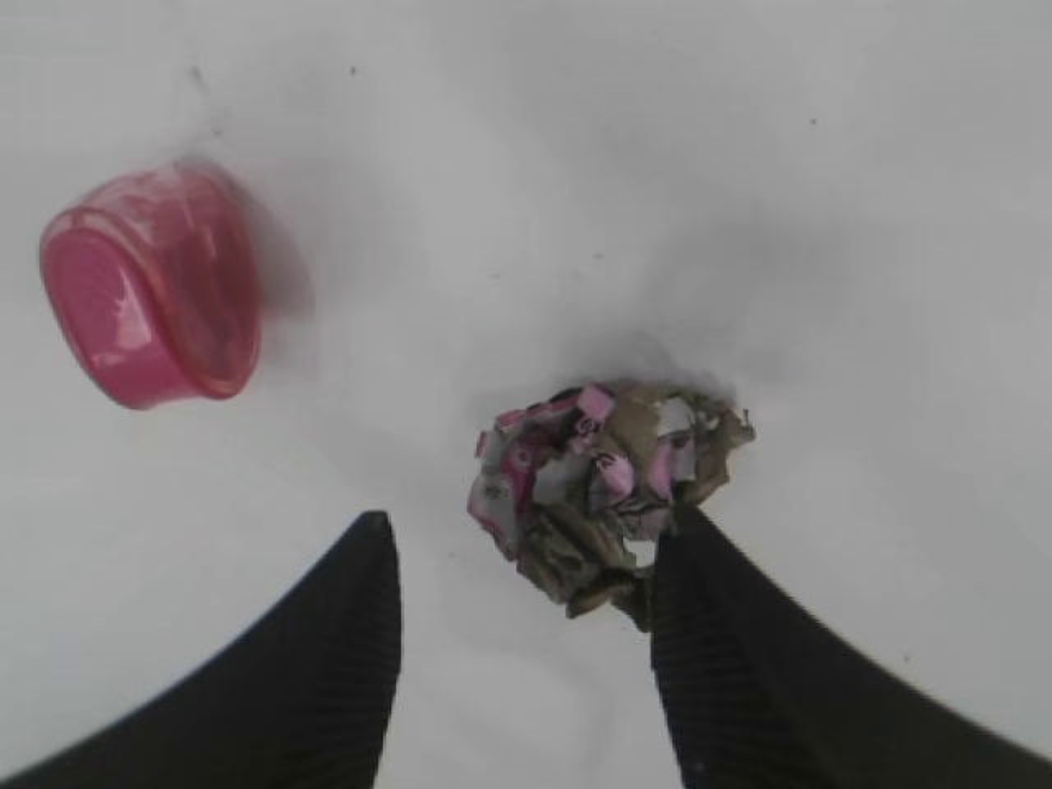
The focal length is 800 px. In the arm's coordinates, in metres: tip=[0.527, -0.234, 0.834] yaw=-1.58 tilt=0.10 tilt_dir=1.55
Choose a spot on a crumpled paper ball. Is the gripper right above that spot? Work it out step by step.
Crumpled paper ball: pixel (600, 477)
Where the gripper would land: (534, 430)
Error right in the image: about 0.012 m
Error up in the image: about -0.009 m
Image right, in the arm's axes = (cos(yaw), sin(yaw)) = (cos(-1.58), sin(-1.58)) = (-0.009, -1.000)
Image up, in the arm's axes = (-sin(yaw), cos(yaw)) = (1.000, -0.009)
Move = error right * image right + error up * image up = 0.012 * (-0.009, -1.000) + (-0.009) * (1.000, -0.009) = (-0.009, -0.012) m
Goal = tip + move = (0.527, -0.234) + (-0.009, -0.012) = (0.518, -0.246) m
Length of the move = sqrt((-0.009)^2 + (-0.012)^2) = 0.015 m
Lined up (within 0.02 m)? 0.015 < 0.02, so yes
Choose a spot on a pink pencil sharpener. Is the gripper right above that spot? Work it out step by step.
Pink pencil sharpener: pixel (153, 303)
Where the gripper would land: (534, 430)
Error right in the image: about -0.058 m
Error up in the image: about 0.029 m
Image right, in the arm's axes = (cos(yaw), sin(yaw)) = (cos(-1.58), sin(-1.58)) = (-0.009, -1.000)
Image up, in the arm's axes = (-sin(yaw), cos(yaw)) = (1.000, -0.009)
Move = error right * image right + error up * image up = -0.058 * (-0.009, -1.000) + 0.029 * (1.000, -0.009) = (0.030, 0.058) m
Goal = tip + move = (0.527, -0.234) + (0.030, 0.058) = (0.557, -0.176) m
Length of the move = sqrt(0.030^2 + 0.058^2) = 0.065 m
Lined up (within 0.02 m)? 0.065 >= 0.02, so no
